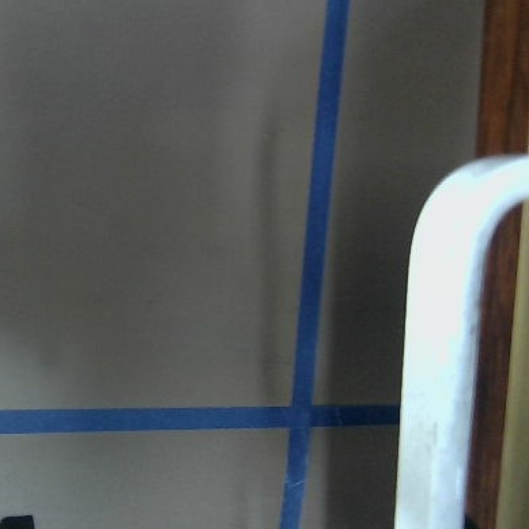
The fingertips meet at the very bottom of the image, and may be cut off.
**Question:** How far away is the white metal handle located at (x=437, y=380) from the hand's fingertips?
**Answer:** 6.5 centimetres

